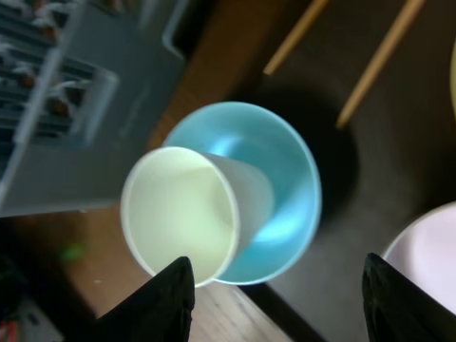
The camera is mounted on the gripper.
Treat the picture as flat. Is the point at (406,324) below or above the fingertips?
In the picture, the point at (406,324) is below the fingertips.

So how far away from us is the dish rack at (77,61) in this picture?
18.9cm.

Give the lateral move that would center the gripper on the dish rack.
Around 12.1cm left.

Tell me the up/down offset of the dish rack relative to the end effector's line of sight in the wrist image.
I'd say 5.4cm up.

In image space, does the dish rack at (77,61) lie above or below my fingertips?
The dish rack at (77,61) appears above the fingertips in the image.

